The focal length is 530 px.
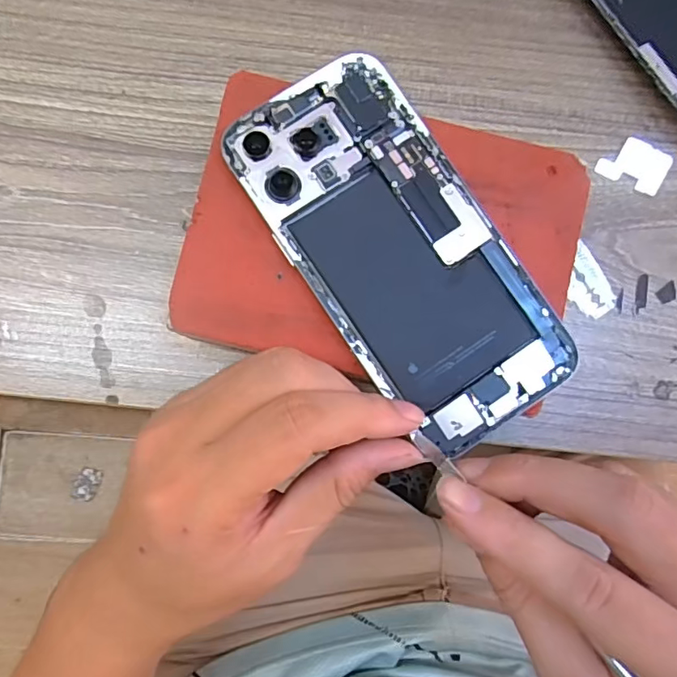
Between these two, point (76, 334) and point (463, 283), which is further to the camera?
point (76, 334)

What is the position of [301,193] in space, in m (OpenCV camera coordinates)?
(-0.015, -0.059, 0.215)

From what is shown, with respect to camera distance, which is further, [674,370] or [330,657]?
[330,657]

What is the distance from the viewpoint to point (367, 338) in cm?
21.2

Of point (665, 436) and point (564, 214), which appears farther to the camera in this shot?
point (665, 436)

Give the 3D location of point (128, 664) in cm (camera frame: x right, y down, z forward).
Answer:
(-8.4, 13.0, 21.0)

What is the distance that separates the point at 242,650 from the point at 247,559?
0.210 m

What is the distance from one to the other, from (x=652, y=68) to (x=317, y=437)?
0.252 metres

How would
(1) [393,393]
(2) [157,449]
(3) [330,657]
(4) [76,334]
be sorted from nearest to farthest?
(2) [157,449] → (1) [393,393] → (4) [76,334] → (3) [330,657]

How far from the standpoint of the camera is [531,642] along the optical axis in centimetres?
18.9

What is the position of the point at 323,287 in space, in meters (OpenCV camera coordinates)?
(-0.006, -0.021, 0.212)

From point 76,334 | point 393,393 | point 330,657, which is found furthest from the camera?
point 330,657

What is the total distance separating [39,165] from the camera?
0.258 m

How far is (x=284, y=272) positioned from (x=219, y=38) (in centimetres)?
14.0

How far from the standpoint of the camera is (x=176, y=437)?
0.179 meters

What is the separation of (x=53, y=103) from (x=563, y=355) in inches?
10.49

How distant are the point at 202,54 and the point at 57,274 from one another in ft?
0.433

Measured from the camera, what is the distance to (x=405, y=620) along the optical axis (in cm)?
33.2

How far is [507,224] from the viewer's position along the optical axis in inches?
8.86

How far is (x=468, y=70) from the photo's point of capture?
0.893 ft

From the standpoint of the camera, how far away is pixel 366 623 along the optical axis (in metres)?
0.338

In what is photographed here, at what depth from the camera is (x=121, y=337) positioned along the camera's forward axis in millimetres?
252

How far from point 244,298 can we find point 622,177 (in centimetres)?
20.3
